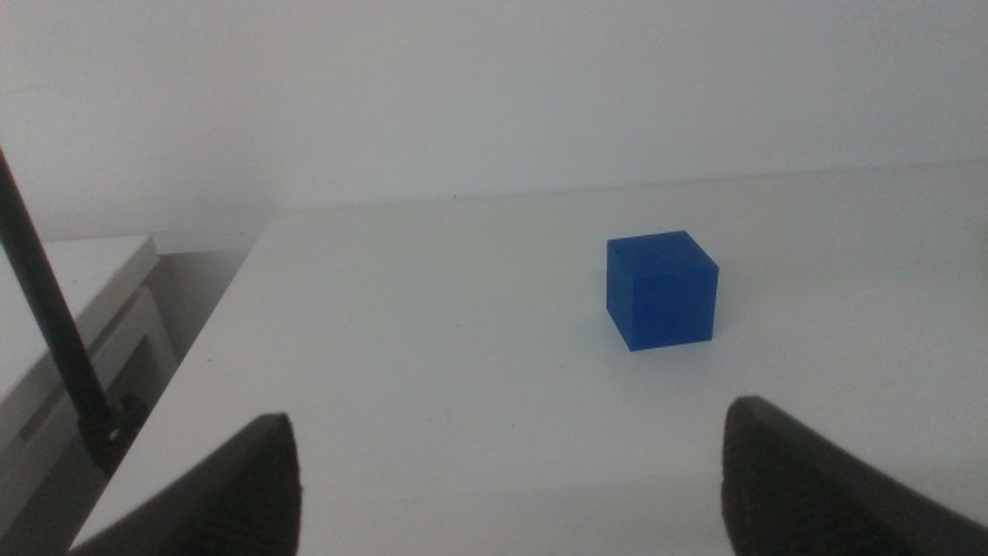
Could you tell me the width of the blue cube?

69mm

